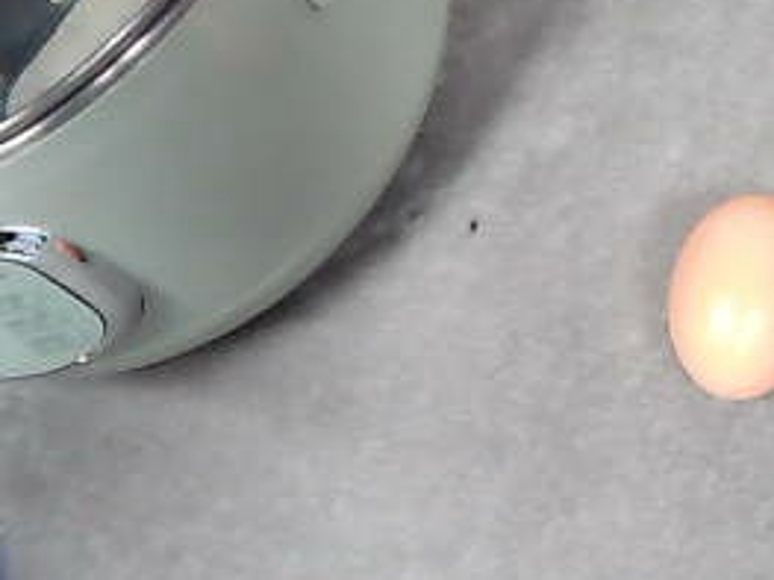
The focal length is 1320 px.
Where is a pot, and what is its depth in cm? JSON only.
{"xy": [266, 163], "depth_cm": 37.2}
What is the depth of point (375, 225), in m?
0.445
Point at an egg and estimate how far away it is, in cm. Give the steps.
Location: (743, 295)
Opposite edges: (747, 195), (747, 398)
Size in pixels = 398 - 195 = 203 px
Physical size ~ 5.7 cm
Depth = focal length * physical size / size in pixels = 1320 * 5.7 / 203 = 37.1 cm
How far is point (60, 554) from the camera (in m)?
0.434
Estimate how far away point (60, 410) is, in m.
0.456
